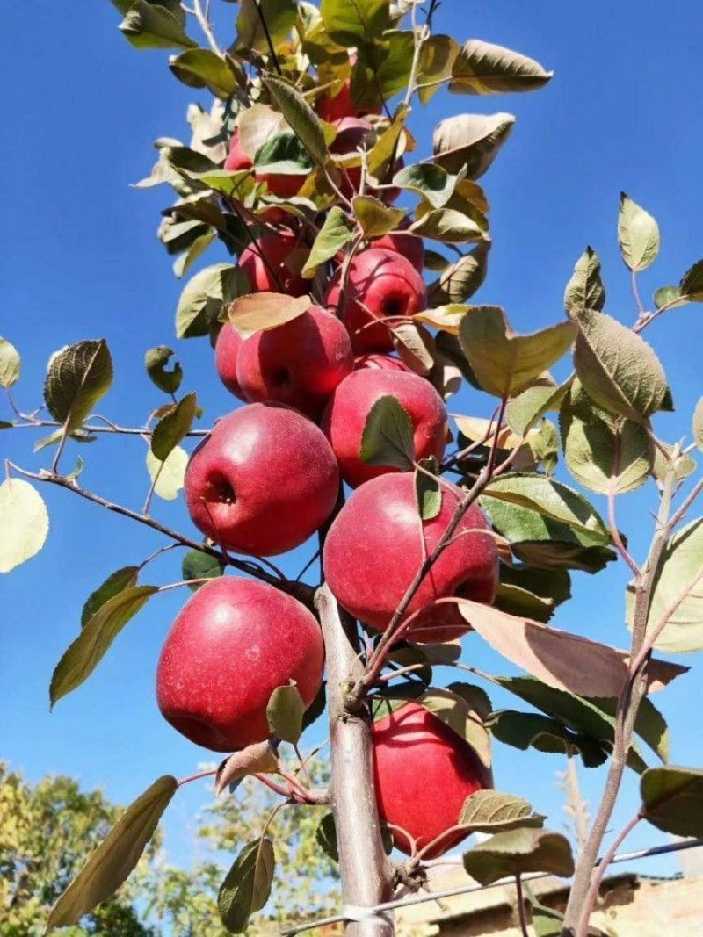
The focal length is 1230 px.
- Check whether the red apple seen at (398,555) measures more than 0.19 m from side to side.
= no
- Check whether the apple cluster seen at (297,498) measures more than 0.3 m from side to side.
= no
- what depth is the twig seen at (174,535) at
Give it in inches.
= 23.7
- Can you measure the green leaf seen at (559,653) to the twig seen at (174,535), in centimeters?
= 20.5
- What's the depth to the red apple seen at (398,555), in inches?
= 22.3
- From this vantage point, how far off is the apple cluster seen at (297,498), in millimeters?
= 617
